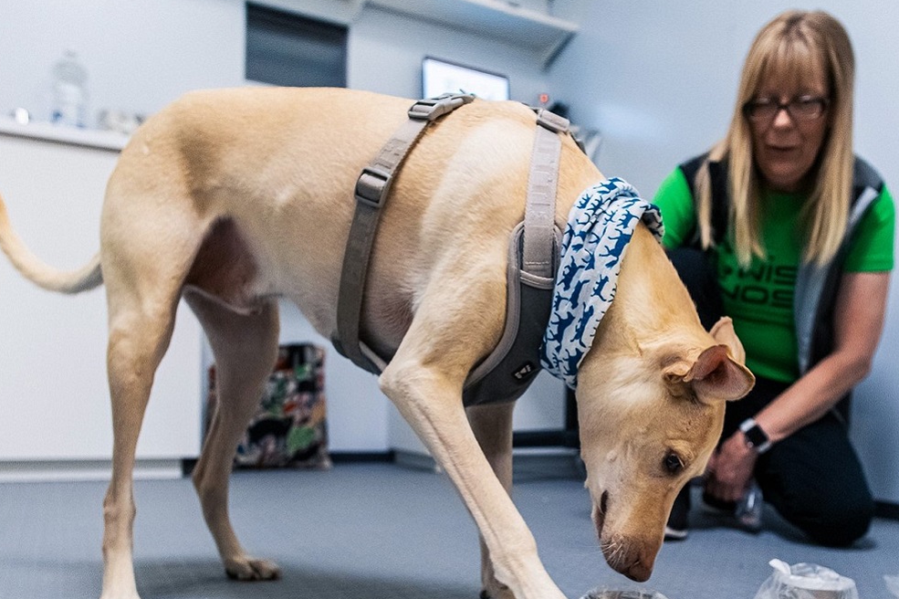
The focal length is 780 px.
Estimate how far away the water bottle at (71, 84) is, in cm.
291.6
